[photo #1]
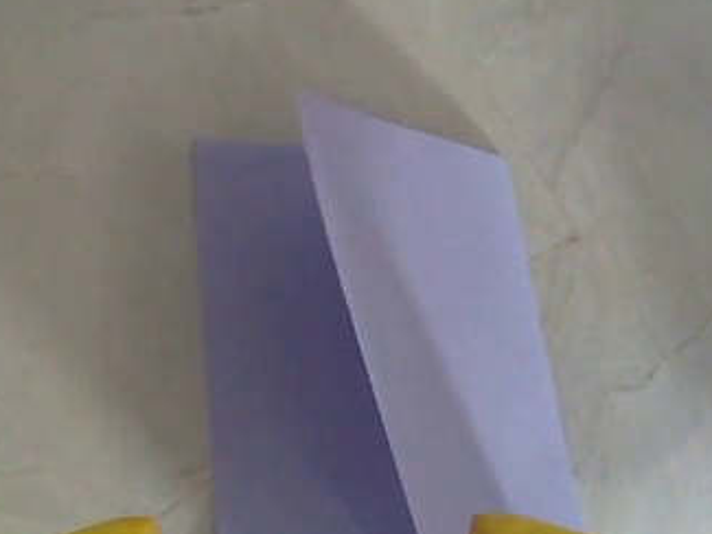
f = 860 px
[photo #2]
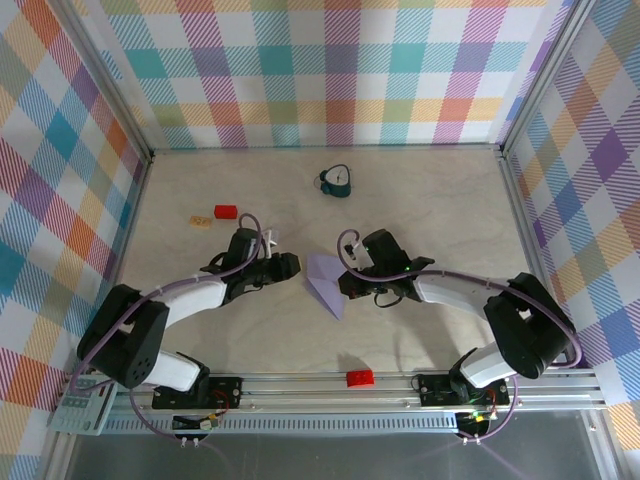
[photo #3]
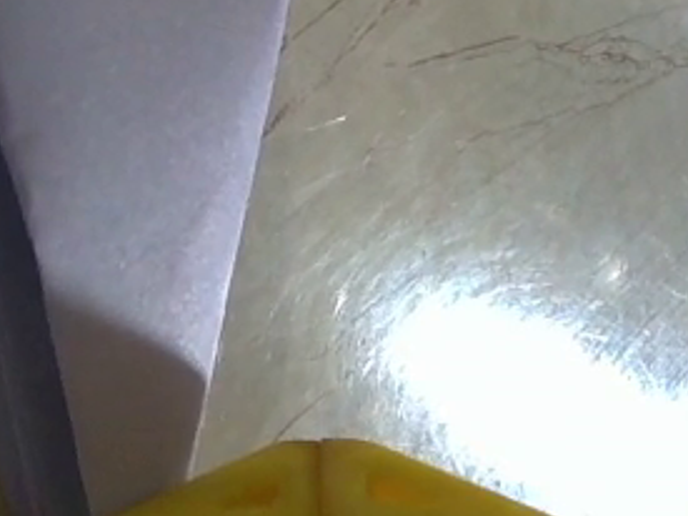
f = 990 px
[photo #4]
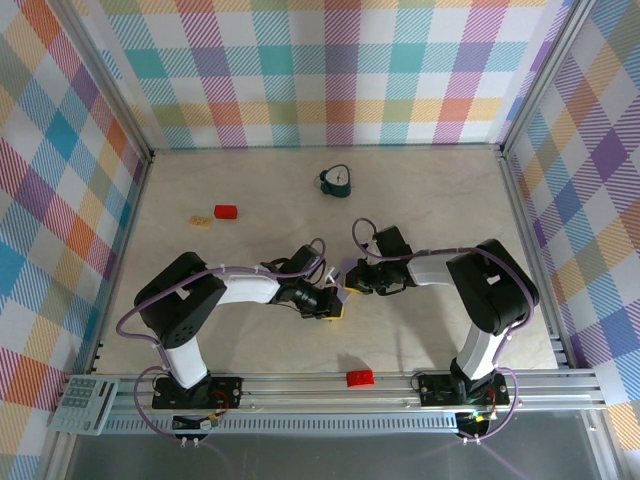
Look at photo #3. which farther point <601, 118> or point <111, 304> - point <601, 118>
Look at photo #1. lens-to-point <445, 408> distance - 7.7in
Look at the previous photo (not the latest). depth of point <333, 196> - 3.8in
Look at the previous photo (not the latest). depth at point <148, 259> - 3.1in
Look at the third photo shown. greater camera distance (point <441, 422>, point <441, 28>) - point <441, 422>
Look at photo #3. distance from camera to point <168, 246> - 3.2in
